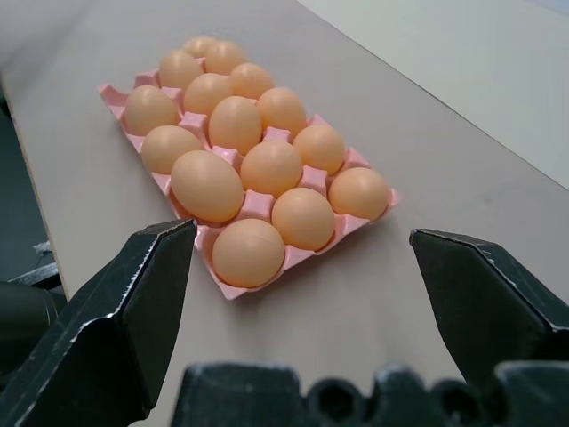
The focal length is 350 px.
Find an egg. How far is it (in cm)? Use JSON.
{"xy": [247, 253], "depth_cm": 19.0}
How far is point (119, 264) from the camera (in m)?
0.065
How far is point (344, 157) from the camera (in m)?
0.263
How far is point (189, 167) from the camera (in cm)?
21.6
